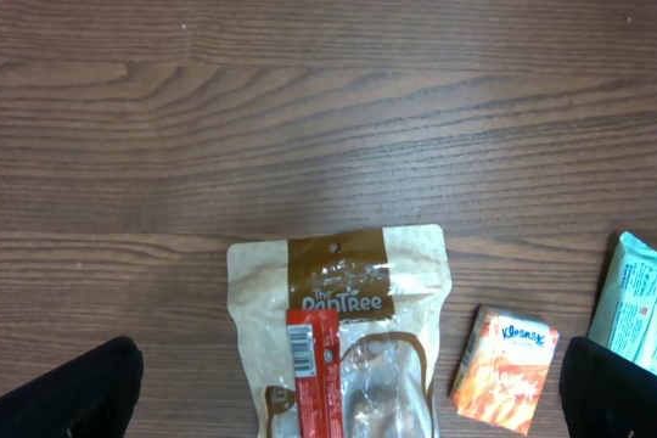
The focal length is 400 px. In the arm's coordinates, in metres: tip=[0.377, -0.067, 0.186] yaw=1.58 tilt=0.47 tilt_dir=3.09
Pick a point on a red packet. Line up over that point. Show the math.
Red packet: at (312, 324)
Going straight down, the gripper lands at: (333, 272)
Error right in the image ≈ -0.014 m
Error up in the image ≈ -0.031 m
Image right, in the arm's axes = (cos(yaw), sin(yaw)) = (cos(1.58), sin(1.58)) = (-0.009, 1.000)
Image up, in the arm's axes = (-sin(yaw), cos(yaw)) = (-1.000, -0.009)
Move = error right * image right + error up * image up = -0.014 * (-0.009, 1.000) + (-0.031) * (-1.000, -0.009) = (0.031, -0.014) m
Target = tip + move = (0.377, -0.067) + (0.031, -0.014) = (0.408, -0.081) m
Distance to move = sqrt(0.031^2 + (-0.014)^2) = 0.034 m
Lined up before moving (within 0.02 m)? 0.034 >= 0.02, so no
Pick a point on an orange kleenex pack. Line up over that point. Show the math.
Orange kleenex pack: at (511, 344)
Going straight down, the gripper lands at: (333, 272)
Error right in the image ≈ 0.120 m
Error up in the image ≈ -0.046 m
Image right, in the arm's axes = (cos(yaw), sin(yaw)) = (cos(1.58), sin(1.58)) = (-0.009, 1.000)
Image up, in the arm's axes = (-sin(yaw), cos(yaw)) = (-1.000, -0.009)
Move = error right * image right + error up * image up = 0.120 * (-0.009, 1.000) + (-0.046) * (-1.000, -0.009) = (0.045, 0.120) m
Target = tip + move = (0.377, -0.067) + (0.045, 0.120) = (0.422, 0.053) m
Distance to move = sqrt(0.045^2 + 0.120^2) = 0.128 m
Lined up before moving (within 0.02 m)? 0.128 >= 0.02, so no
